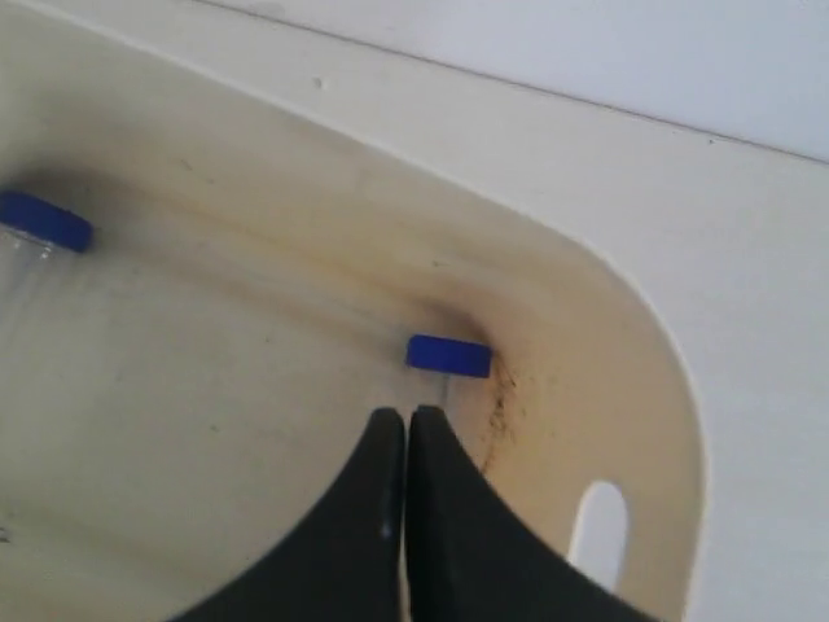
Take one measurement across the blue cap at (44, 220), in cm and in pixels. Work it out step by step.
Actual span ≈ 1.4 cm
Edges: (38, 237), (51, 204)
Apparent span = sqrt((51 - 38)^2 + (237 - 204)^2) = 35 px
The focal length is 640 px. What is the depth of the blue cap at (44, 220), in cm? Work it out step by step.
Depth = focal length * actual span / apparent span = 640 * 1.4 / 35 = 25.6 cm
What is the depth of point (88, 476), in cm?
25.3
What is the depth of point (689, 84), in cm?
27.2
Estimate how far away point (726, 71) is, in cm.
26.0
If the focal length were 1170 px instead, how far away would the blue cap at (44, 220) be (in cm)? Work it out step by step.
Depth = focal length * actual span / apparent span = 1170 * 1.4 / 35 = 46.8 cm
